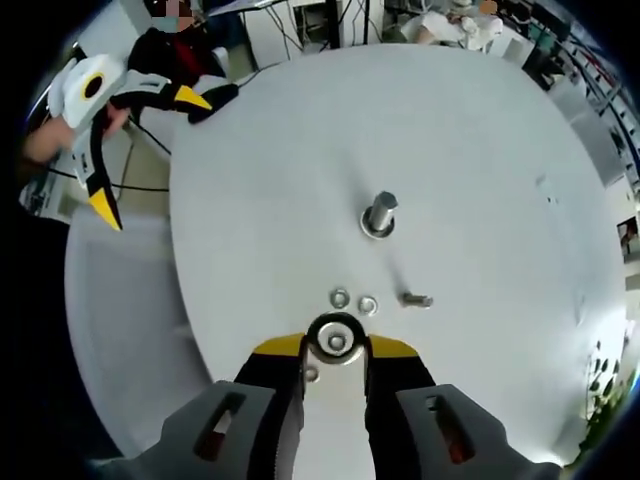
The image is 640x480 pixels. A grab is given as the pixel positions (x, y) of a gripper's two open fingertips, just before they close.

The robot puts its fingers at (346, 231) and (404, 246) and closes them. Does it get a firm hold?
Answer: No

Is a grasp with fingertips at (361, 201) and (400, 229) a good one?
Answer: Yes

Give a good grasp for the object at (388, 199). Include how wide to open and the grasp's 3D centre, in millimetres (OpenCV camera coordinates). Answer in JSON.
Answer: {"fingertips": [[360, 206], [401, 225]], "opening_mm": 41, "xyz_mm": [48, -26, 186]}

